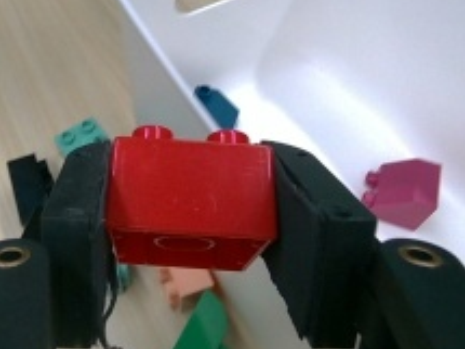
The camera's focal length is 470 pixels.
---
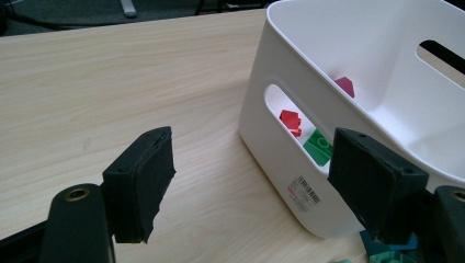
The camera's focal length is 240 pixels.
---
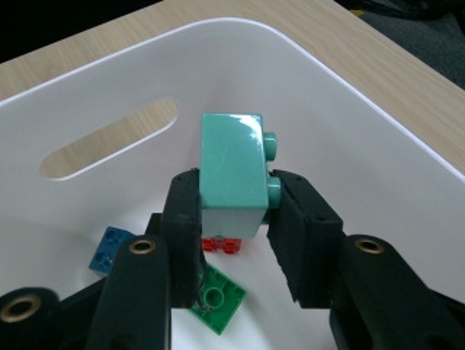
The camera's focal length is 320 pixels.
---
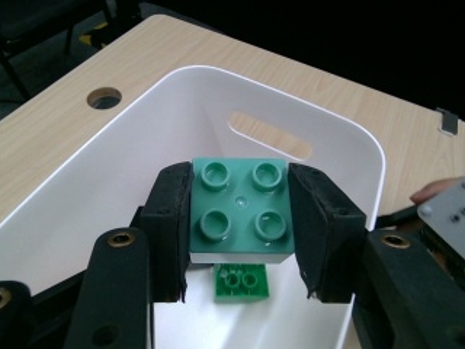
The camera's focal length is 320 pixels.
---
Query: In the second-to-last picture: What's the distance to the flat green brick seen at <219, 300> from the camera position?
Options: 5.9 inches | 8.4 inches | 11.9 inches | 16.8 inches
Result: 8.4 inches
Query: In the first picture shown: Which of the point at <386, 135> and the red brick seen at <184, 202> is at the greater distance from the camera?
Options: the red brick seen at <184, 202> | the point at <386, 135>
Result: the point at <386, 135>
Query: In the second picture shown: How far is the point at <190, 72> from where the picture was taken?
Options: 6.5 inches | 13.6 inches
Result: 13.6 inches
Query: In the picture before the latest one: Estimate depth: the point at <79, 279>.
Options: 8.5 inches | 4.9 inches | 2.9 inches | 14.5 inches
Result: 8.5 inches
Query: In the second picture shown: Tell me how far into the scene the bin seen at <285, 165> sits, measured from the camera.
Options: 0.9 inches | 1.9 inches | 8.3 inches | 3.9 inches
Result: 8.3 inches
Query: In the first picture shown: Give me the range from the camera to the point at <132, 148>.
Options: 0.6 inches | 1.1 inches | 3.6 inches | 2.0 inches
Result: 3.6 inches
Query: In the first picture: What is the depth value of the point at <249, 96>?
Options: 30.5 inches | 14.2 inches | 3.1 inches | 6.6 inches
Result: 14.2 inches
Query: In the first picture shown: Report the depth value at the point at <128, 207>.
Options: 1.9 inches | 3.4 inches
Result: 3.4 inches
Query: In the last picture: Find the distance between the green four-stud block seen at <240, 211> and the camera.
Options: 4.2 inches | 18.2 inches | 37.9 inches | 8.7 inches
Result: 4.2 inches
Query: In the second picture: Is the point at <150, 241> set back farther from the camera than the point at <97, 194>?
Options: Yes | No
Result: Yes
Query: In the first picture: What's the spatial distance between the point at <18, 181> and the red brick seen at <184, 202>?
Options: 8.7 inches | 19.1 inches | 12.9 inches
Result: 8.7 inches
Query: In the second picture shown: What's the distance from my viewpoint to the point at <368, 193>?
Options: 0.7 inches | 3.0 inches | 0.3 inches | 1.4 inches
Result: 3.0 inches
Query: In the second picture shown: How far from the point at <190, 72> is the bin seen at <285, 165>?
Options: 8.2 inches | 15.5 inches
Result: 8.2 inches
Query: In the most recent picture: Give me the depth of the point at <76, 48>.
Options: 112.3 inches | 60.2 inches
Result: 60.2 inches
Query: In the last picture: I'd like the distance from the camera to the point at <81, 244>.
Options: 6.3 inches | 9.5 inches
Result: 9.5 inches
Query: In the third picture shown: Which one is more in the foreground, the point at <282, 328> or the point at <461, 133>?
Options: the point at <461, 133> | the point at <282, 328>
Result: the point at <282, 328>
